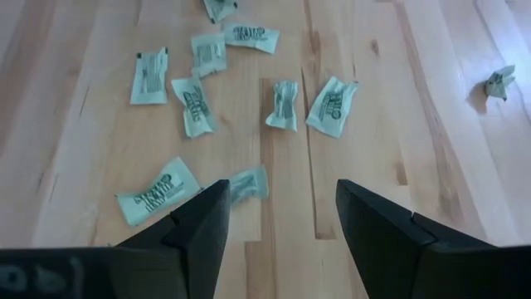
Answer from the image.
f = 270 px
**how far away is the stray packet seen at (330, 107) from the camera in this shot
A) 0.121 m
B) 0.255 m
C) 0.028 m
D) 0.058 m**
B)

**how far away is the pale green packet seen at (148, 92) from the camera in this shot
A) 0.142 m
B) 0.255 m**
B)

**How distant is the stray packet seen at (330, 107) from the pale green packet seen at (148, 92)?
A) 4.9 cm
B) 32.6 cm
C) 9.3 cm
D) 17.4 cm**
D)

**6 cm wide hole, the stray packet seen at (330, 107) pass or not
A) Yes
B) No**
A)

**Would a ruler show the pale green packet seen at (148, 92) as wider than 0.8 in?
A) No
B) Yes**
B)

